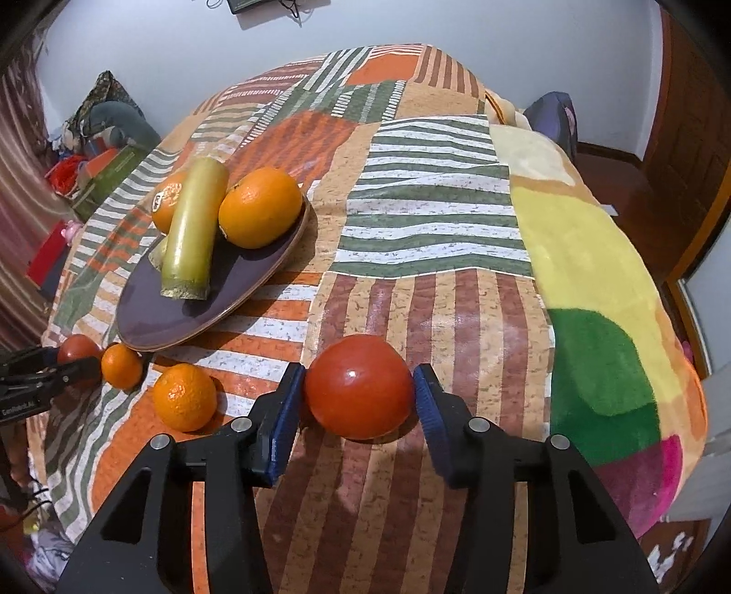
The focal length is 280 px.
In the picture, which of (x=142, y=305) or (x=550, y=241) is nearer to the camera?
(x=550, y=241)

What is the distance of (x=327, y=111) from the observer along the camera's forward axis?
32.8 cm

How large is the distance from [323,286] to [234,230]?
0.073m

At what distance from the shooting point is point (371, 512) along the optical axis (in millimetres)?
95

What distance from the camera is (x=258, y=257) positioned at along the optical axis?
0.192 m

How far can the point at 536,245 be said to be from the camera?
0.525 feet

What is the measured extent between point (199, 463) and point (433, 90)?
0.487 m

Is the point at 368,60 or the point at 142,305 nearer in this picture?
the point at 142,305

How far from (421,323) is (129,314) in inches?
8.92

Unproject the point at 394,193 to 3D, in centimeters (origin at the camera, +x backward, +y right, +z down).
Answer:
(-19.8, 2.8, -8.1)

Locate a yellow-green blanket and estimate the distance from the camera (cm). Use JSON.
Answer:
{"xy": [594, 297], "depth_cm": 13.7}

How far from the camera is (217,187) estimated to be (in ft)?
0.581

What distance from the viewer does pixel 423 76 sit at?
0.373m

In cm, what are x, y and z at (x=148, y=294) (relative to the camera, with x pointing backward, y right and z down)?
(-20.2, -18.6, -0.7)

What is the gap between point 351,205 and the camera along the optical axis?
0.674 feet

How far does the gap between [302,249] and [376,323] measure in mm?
81

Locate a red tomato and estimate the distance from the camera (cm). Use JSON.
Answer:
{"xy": [360, 386], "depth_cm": 9.8}

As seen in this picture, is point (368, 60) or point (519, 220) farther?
point (368, 60)

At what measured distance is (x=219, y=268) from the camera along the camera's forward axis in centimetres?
19.8
